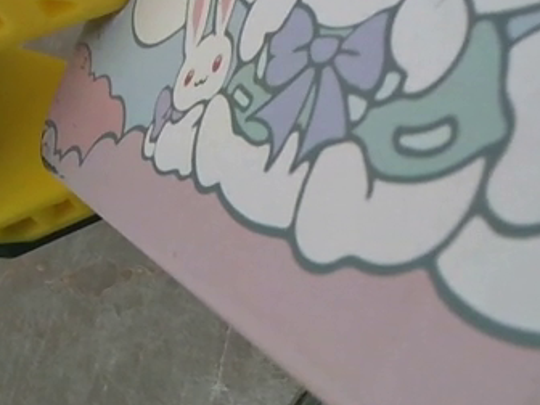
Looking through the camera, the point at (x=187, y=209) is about 8 centimetres away.
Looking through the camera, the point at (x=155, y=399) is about 21 centimetres away.
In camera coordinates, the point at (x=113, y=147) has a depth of 10 centimetres.
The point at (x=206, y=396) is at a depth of 19 centimetres.
